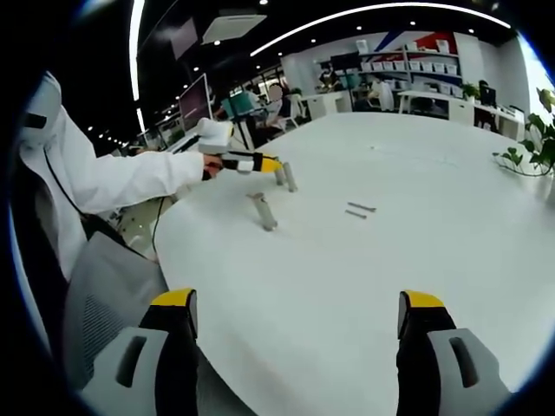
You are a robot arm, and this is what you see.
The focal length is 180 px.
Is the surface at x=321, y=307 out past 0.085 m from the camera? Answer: Yes
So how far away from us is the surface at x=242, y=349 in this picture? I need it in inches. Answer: Roughly 6.1 in.
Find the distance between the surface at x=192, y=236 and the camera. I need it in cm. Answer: Around 36.0 cm.
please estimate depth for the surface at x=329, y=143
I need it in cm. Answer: 58.0 cm, roughly.
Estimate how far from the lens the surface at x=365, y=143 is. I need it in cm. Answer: Roughly 51.2 cm from the viewpoint.
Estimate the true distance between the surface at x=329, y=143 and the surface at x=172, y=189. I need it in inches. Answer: Straight line: 19.5 in.
